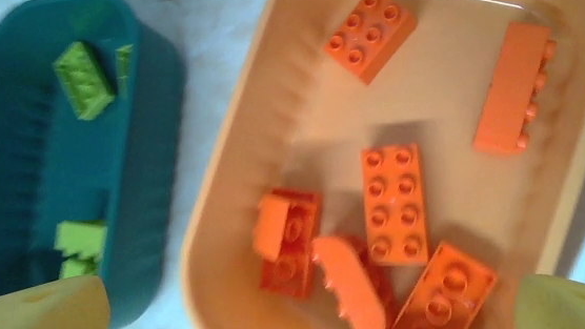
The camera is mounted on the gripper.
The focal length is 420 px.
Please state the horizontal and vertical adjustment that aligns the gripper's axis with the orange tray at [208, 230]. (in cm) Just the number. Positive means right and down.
(-5.5, 7.1)

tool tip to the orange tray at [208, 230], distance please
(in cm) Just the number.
14.5

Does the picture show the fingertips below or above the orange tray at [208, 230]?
below

